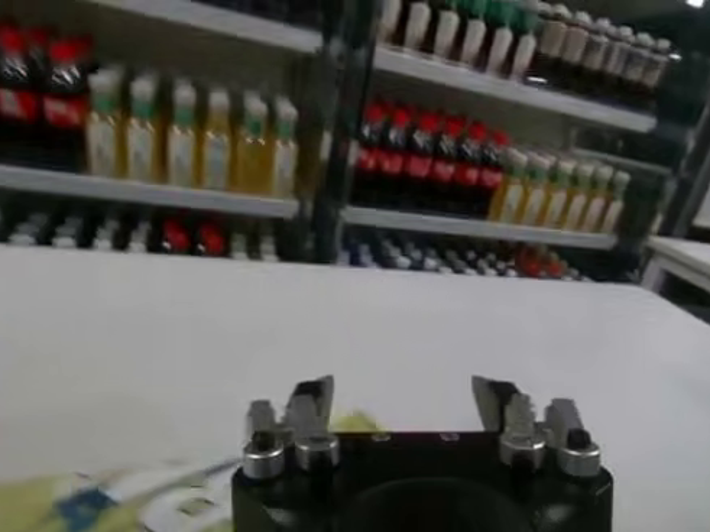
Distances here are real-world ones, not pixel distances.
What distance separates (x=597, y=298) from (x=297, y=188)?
68.2 centimetres

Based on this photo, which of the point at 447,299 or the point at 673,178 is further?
the point at 673,178

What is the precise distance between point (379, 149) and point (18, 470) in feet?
3.221

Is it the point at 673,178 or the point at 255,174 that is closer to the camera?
the point at 255,174

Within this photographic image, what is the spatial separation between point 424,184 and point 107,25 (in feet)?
2.737

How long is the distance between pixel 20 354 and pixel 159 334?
99mm

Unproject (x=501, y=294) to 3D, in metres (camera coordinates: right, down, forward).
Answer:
(0.207, 0.040, 0.665)

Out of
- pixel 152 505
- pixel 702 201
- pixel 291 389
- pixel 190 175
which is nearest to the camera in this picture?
pixel 152 505

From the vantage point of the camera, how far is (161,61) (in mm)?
1202

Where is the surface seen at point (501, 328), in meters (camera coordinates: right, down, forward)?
(0.177, 0.076, 0.567)

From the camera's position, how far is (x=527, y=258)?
1.460 m

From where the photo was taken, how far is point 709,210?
233.4cm

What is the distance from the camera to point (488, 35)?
3.713ft

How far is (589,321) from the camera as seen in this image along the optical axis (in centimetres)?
64.0

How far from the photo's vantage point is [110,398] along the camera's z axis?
34.4 centimetres

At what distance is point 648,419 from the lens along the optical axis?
0.453 m

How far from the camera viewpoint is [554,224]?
53.65 inches
